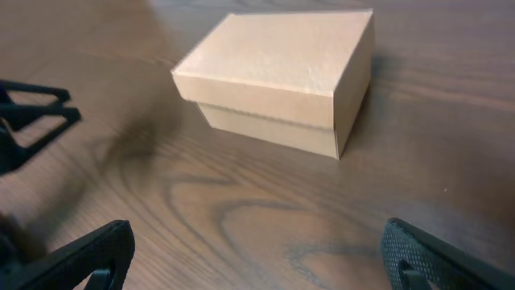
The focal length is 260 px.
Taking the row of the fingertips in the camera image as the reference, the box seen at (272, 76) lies above it.
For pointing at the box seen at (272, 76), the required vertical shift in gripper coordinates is up.
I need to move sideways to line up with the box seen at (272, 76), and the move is 0.6 inches to the right.
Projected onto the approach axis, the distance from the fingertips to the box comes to 7.2 inches.
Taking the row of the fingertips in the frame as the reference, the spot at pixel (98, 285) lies below it.
